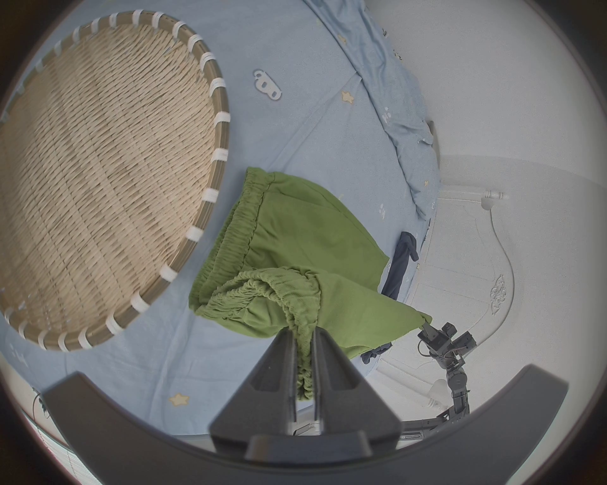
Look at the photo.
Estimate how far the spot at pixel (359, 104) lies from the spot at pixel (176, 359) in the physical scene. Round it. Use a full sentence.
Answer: The actual distance between the spot at pixel (176, 359) and the spot at pixel (359, 104) is close to 58 centimeters.
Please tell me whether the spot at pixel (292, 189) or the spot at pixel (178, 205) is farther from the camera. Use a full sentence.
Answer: Of the spot at pixel (292, 189) and the spot at pixel (178, 205), the camera is farther from the spot at pixel (292, 189).
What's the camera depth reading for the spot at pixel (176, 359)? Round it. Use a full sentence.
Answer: In camera coordinates, the spot at pixel (176, 359) has a depth of 15 centimeters.
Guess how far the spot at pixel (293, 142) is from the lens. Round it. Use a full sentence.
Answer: Looking through the camera, the spot at pixel (293, 142) is about 21 centimeters away.
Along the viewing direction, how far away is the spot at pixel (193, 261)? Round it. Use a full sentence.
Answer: The spot at pixel (193, 261) has a depth from the camera of 16 centimeters.
